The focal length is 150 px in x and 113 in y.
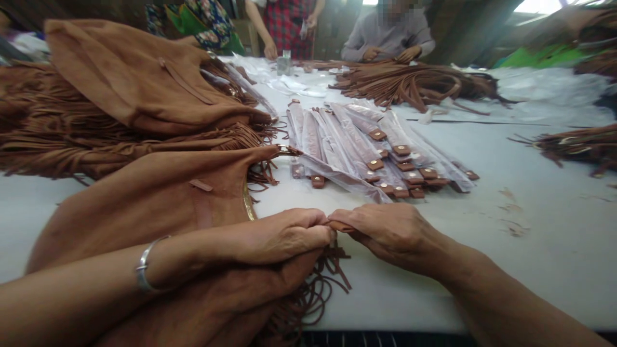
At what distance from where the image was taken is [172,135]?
10.56 inches

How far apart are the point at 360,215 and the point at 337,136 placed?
0.267 meters

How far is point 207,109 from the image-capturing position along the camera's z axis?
11.52 inches

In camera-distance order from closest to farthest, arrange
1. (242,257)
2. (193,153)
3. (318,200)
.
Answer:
(242,257), (193,153), (318,200)

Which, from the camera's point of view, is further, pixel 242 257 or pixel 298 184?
pixel 298 184

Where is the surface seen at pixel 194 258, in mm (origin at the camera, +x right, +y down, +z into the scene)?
(-89, 93, 126)

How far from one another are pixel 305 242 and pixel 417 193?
0.242m

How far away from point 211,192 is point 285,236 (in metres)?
0.169

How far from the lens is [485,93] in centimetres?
70.5

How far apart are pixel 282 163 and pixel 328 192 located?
0.438ft

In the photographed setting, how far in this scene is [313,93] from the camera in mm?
664

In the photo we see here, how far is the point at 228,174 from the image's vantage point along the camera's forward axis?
0.249m

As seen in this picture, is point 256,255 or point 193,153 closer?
point 256,255

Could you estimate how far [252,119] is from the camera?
391mm

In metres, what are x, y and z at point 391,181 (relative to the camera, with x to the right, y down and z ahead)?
(0.158, 0.019, 0.268)

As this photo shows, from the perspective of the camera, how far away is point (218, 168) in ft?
0.811

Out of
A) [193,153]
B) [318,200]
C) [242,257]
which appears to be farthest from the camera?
[318,200]

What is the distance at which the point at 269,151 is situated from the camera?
0.280m

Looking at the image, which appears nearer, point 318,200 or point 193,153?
point 193,153

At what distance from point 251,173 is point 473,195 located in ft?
1.462

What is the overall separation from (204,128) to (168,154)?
95 millimetres

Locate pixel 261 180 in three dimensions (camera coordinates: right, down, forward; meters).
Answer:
(-0.076, 0.017, 0.291)

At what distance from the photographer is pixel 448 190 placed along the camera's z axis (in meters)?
0.314
